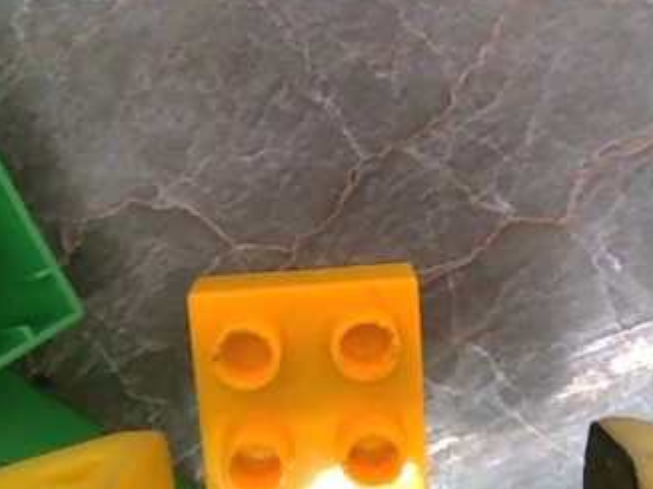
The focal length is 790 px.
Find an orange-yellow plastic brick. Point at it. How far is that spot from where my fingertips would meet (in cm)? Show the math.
Where the fingertips would meet: pixel (375, 462), depth ≈ 9.4 cm
Orange-yellow plastic brick: pixel (306, 358), depth ≈ 10.7 cm
Ahead = object depth − fingertip depth = 10.7 − 9.4 = 1.3 cm
Right of the fingertips ≈ -0.9 cm
Down from the fingertips ≈ -0.9 cm
Straight-line distance = √(ahead² + right² + down²) = √(1.3² + (-0.9)² + (-0.9)²) = 1.8 cm
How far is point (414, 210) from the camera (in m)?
0.116
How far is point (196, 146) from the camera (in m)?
0.113
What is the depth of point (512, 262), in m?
0.118
